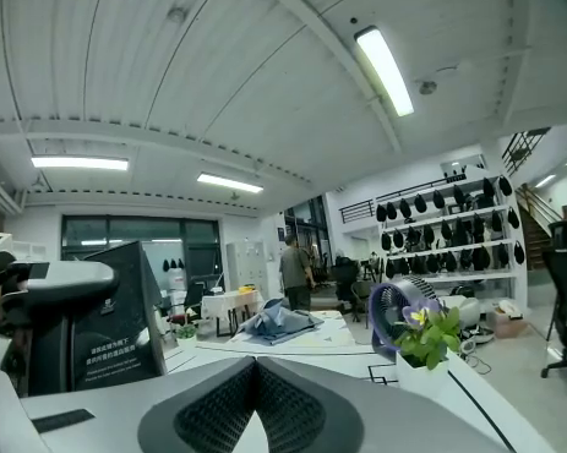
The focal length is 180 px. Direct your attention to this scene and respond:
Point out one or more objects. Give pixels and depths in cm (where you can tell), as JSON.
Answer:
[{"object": "small fan", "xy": [397, 306], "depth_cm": 33.0}, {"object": "black sign", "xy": [110, 316]}]

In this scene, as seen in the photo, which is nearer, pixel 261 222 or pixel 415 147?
pixel 415 147

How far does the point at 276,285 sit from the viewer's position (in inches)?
167.50

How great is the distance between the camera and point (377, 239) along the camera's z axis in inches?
285.87

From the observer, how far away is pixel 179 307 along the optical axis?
2652 mm

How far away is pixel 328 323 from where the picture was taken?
968 millimetres

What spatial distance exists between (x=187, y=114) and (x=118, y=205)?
7.510 feet

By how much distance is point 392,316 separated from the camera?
0.323 meters

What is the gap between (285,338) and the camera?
2.642 ft

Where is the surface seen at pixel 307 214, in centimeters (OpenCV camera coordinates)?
(75.4, -36.5, 580.8)

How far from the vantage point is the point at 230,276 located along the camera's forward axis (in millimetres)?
3832

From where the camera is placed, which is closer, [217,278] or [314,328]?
[314,328]

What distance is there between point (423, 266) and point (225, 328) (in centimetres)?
303.5

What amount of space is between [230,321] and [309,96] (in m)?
2.918

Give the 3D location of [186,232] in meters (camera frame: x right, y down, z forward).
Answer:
(-2.150, 0.063, 3.826)

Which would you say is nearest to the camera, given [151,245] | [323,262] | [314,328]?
[314,328]

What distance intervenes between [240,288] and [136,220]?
2597 millimetres

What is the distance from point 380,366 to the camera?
0.949 ft
